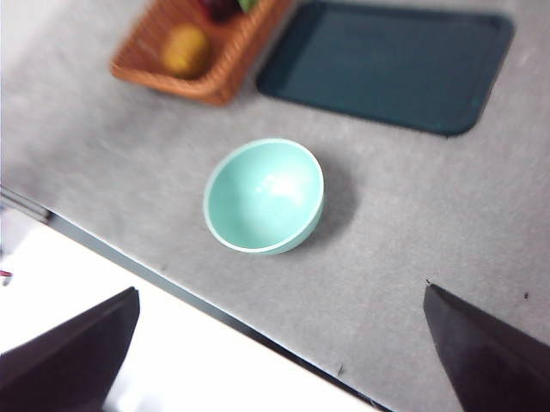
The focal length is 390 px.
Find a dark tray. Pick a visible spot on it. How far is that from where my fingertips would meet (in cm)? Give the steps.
Where the fingertips would meet: at (285, 297), depth ≈ 12.3 cm
Dark tray: at (409, 68), depth ≈ 43.7 cm
Forward = object depth - fingertip depth = 43.7 - 12.3 = 31.4 cm
Right of the fingertips ≈ 14.2 cm
Down from the fingertips ≈ -18.3 cm
Total distance = √(forward² + right² + down²) = √(31.4² + 14.2² + (-18.3)²) = 39.0 cm
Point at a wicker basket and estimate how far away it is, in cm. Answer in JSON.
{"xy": [237, 39], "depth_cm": 45.7}
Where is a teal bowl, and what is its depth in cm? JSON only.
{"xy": [264, 192], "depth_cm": 41.7}
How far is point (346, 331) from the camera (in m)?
0.341
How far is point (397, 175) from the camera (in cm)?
39.1
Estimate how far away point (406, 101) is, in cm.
41.8
